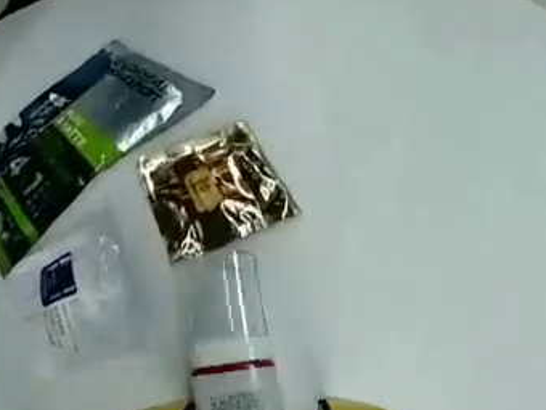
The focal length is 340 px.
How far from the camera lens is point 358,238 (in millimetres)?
151

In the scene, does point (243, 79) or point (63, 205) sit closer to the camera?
point (63, 205)

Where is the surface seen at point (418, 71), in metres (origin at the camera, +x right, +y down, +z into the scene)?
(0.108, -0.103, 0.223)

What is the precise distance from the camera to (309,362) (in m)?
0.123

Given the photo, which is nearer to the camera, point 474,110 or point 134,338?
point 134,338

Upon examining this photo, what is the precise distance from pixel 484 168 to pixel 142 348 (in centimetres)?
21.1

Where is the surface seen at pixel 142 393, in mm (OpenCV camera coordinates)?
(-53, 74, 113)

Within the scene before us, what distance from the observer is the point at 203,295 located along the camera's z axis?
135 millimetres

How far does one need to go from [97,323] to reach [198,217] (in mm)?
67

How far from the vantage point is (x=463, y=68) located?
0.772 feet

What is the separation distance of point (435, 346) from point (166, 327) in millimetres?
117

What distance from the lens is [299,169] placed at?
16.9cm

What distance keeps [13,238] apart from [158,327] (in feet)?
0.328

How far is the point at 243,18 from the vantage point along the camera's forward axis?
248 millimetres

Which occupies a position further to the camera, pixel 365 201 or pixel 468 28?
pixel 468 28

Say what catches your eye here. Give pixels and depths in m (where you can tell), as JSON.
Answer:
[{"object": "gold sachet", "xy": [217, 192], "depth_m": 0.160}, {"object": "small clear packet", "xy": [69, 287]}]

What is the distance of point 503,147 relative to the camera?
192 millimetres

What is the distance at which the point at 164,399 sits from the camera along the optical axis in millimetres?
112
